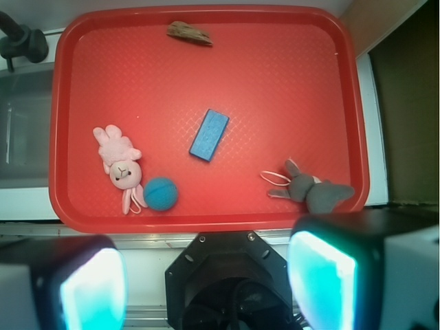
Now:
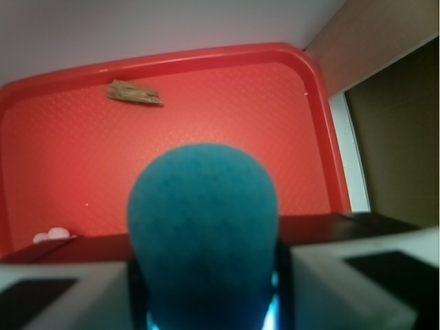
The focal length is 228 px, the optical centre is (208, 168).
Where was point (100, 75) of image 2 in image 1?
[164, 15]
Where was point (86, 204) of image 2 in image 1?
[137, 117]
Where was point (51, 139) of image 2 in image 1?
[116, 62]
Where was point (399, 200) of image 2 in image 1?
[412, 151]
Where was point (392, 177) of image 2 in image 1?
[407, 130]
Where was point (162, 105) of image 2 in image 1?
[212, 45]
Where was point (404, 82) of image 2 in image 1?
[419, 43]
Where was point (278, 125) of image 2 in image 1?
[308, 76]
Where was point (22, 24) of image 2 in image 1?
out of view
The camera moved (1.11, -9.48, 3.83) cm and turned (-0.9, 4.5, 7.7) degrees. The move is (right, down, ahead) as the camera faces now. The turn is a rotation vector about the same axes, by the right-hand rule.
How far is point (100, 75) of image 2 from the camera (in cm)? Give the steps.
Match in image 1: (164, 15)
Lens distortion: too large to triangulate
Depth ≈ 24.8 cm
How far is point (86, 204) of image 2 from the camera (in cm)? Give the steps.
Match in image 1: (137, 117)
Lens distortion: small
Without the rotation = (137, 117) rotated by (0.9, -4.5, -7.7) degrees = (110, 123)
Disparity in y = 123 − 204 = -81 px
Pixels from centre = 123 − 168 = -45 px
Depth = (focal length × move down − pixels from centre × move ahead) ÷ disparity = (228 × (-9.48) − (-45) × 3.83) ÷ (-81) = (-2161.44 − (-172.35)) ÷ (-81) = -1989.09 ÷ (-81) = 24.6 cm
